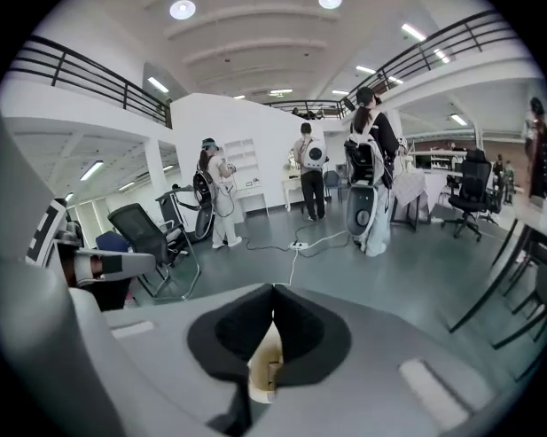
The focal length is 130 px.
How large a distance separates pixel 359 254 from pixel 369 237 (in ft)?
0.695

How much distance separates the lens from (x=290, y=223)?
7.871 ft

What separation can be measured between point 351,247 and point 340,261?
295mm

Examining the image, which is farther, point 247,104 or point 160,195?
point 247,104

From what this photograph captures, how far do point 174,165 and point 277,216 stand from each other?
490.8cm

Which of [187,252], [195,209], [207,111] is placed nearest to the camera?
[187,252]

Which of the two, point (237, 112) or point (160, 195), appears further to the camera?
point (237, 112)

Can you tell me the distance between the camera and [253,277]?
125.7cm

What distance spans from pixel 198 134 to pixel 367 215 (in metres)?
3.762

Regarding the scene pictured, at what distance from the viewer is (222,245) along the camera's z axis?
2023 mm

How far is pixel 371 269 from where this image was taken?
1006 millimetres

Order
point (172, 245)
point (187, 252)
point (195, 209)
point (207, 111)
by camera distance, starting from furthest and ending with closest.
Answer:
point (207, 111) → point (195, 209) → point (187, 252) → point (172, 245)

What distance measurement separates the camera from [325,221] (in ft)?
7.302

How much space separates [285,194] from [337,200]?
1.412 metres

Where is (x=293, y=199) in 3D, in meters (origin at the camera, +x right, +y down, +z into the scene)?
(0.547, -0.501, 3.541)

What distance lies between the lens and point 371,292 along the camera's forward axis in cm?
79.4

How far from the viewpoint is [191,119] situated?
2.585m

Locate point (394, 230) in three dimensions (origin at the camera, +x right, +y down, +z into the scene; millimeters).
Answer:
(1622, 169, 1434)

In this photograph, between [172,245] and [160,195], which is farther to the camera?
[160,195]

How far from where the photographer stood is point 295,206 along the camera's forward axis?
342.0 centimetres

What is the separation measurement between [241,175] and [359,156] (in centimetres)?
273.8

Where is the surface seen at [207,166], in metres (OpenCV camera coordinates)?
(-0.847, -0.675, 1.563)

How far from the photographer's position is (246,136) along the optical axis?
9.314ft
